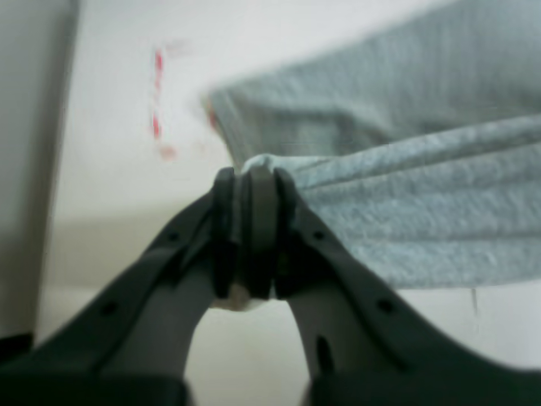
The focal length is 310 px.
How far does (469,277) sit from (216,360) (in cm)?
21.8

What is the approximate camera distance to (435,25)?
0.29 meters

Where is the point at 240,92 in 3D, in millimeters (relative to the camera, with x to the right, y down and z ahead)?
(-34, -122, 336)

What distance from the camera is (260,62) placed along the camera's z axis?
0.35 meters

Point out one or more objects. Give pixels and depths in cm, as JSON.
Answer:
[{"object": "T-shirt", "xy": [448, 226], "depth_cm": 23.2}]

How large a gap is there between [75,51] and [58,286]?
14.13 inches

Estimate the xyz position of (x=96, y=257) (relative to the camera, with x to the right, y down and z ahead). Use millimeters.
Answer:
(-205, 65, 347)

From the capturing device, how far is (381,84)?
0.939 ft

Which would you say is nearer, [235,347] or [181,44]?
[235,347]

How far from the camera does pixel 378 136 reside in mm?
273

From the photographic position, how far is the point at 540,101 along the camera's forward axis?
25.2 centimetres

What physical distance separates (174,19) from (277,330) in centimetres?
41.4

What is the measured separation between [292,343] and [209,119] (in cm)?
25.1

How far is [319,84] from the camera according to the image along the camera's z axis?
303mm

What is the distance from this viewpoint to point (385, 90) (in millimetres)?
284

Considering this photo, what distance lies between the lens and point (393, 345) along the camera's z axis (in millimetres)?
53

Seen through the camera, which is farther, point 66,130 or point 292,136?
point 66,130
